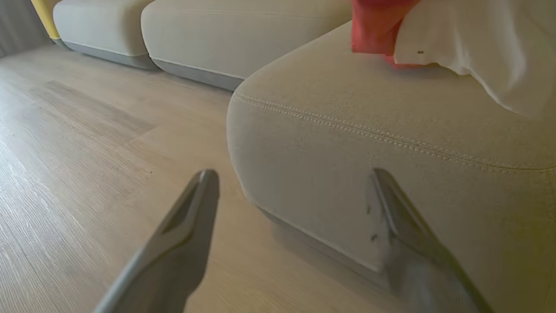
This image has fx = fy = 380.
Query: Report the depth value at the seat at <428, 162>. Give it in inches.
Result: Approx. 16.2 in
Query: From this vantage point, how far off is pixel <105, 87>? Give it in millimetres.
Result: Approx. 1825 mm
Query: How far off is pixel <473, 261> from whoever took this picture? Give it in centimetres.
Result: Approx. 41.0 cm
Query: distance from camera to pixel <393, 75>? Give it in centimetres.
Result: Approx. 50.4 cm
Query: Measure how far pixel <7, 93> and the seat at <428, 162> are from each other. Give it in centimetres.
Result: Approx. 235.8 cm
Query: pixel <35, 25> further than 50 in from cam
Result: Yes
